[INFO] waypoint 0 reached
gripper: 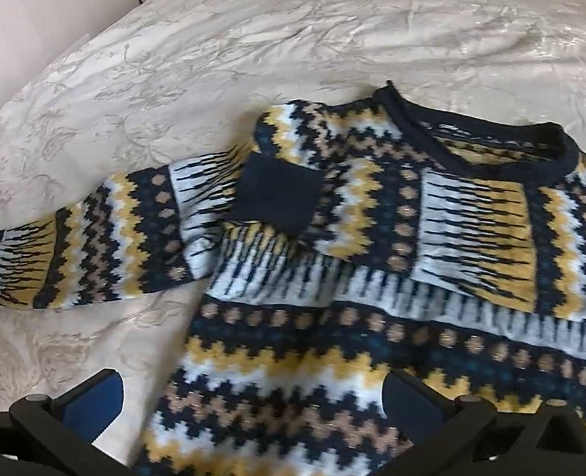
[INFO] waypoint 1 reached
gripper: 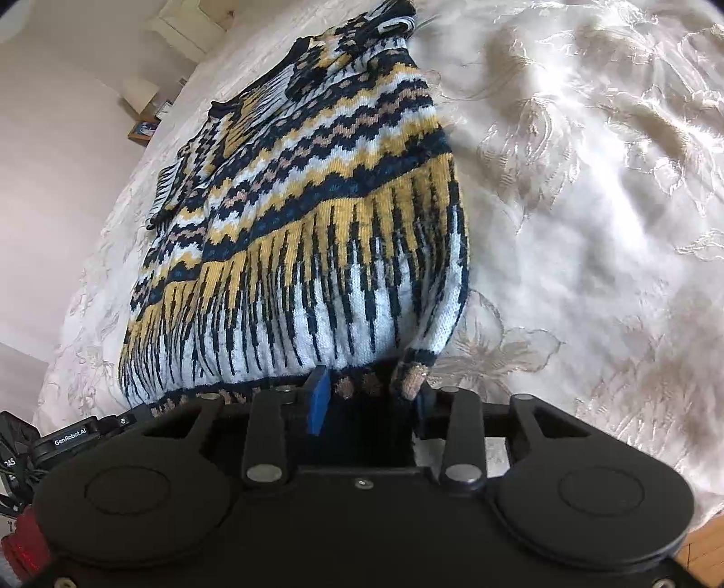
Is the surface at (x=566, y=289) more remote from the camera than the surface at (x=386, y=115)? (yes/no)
No
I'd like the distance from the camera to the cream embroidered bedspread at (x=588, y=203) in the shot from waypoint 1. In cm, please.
About 10.4 cm
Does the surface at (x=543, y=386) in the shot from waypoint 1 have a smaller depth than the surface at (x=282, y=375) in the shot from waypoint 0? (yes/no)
Yes
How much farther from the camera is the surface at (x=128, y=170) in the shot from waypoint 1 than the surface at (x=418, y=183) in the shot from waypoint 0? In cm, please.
110.4 cm
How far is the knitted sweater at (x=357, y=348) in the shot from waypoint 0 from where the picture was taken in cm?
About 21.9 cm
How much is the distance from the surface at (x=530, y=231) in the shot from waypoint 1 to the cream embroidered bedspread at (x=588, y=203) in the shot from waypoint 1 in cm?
About 2.7 cm
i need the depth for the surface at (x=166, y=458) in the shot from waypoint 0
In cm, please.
About 20.0 cm
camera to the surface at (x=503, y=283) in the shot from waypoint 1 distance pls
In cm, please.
About 12.3 cm
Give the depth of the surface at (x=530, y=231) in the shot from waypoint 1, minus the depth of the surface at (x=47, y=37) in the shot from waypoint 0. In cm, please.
-97.6 cm
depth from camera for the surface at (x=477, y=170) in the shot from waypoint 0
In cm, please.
About 29.4 cm
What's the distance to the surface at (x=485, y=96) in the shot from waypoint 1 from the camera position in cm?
About 14.7 cm
